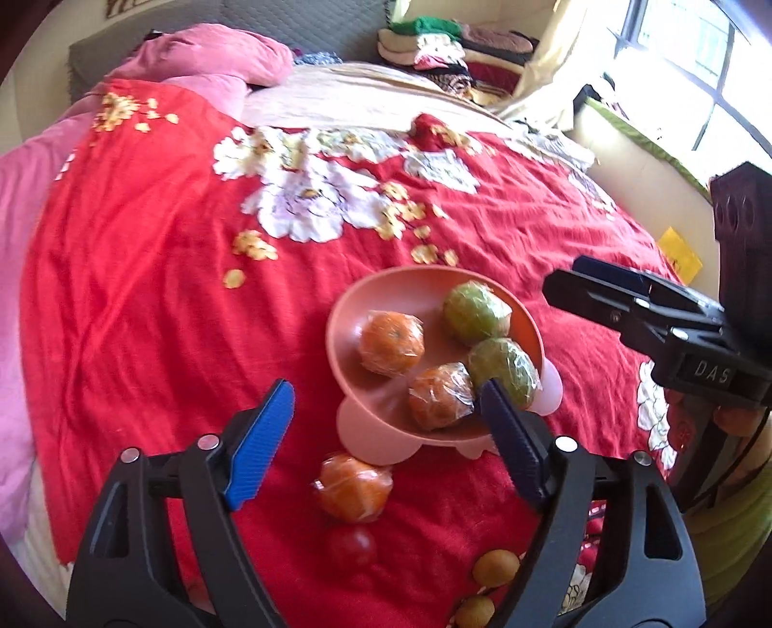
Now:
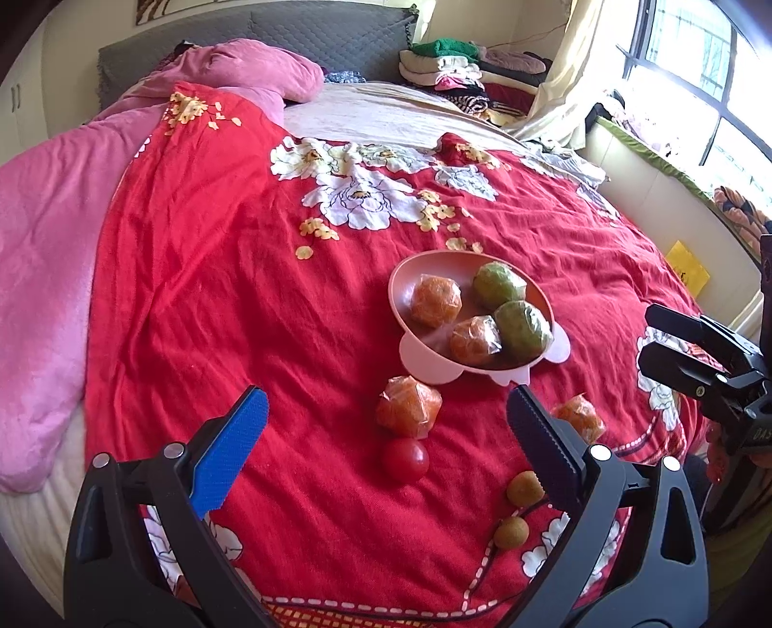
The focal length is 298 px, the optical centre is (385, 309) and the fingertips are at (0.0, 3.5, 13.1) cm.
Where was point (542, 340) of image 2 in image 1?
[528, 397]
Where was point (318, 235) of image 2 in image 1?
[251, 254]
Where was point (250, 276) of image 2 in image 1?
[174, 313]
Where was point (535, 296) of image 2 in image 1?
[521, 327]
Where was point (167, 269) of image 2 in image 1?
[94, 306]
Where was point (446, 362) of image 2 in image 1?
[398, 434]
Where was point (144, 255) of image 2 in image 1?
[66, 297]
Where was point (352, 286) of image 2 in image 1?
[286, 326]
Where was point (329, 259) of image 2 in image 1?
[260, 289]
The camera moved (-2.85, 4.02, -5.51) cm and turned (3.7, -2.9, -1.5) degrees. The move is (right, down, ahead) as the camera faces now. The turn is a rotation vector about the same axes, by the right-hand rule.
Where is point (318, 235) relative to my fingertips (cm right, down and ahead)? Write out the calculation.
Same point in image 1: (251, 254)
Lens distortion: too large to triangulate
Estimated depth ≈ 27.8 cm
Right of the camera ≈ -6.5 cm
Down from the camera ≈ -7.2 cm
Offset = (right, down, depth) - fingertips = (-6.5, -7.2, 27.8) - (0.0, 3.5, 13.1) = (-6.5, -10.7, 14.7) cm
Would closing now pinch that exact spot? no
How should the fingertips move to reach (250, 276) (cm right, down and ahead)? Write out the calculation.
Same point in image 1: (174, 313)
Lens distortion: too large to triangulate
Estimated depth ≈ 23.9 cm
Right of the camera ≈ -11.8 cm
Down from the camera ≈ -2.8 cm
Offset = (right, down, depth) - fingertips = (-11.8, -2.8, 23.9) - (0.0, 3.5, 13.1) = (-11.8, -6.3, 10.8) cm
Would closing now pinch that exact spot? no
